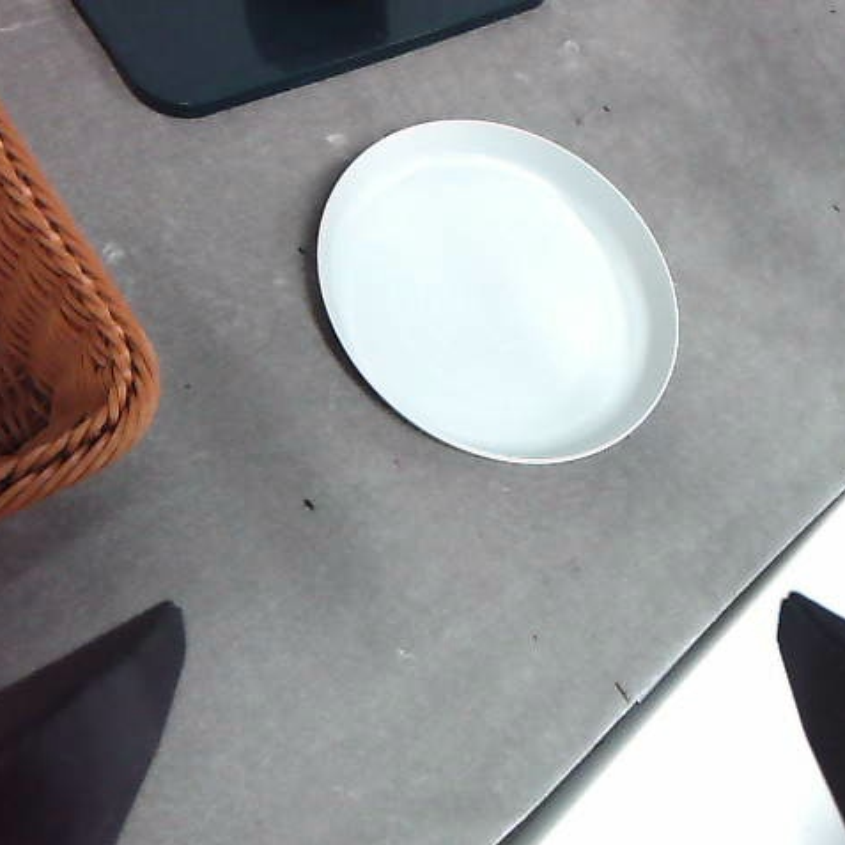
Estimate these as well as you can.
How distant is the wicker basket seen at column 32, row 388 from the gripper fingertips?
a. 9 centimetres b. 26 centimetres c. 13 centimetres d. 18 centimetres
b
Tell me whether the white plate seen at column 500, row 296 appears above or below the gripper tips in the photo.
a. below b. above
b
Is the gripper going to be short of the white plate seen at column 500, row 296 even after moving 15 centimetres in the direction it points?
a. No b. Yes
b
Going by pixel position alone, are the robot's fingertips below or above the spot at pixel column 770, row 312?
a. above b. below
b
